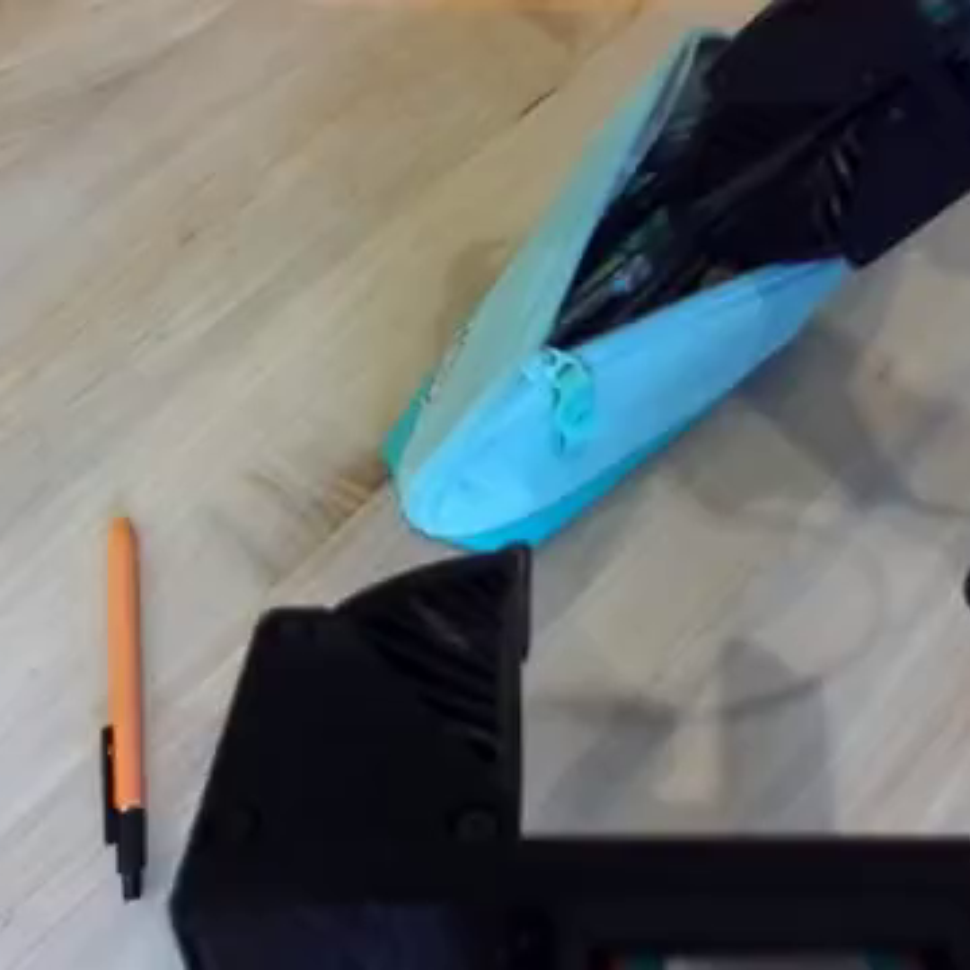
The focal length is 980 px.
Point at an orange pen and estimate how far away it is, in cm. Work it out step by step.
Position in the image: (122, 685)
Edges: (118, 518), (126, 898)
Size in pixels = sqrt((126 - 118)**2 + (898 - 518)**2) = 380 px
Physical size ~ 14.6 cm
Distance from the camera = focal length * physical size / size in pixels = 980 * 14.6 / 380 = 37.7 cm
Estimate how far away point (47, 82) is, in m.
0.457
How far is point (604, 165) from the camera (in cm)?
37.8
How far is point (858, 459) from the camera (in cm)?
44.9
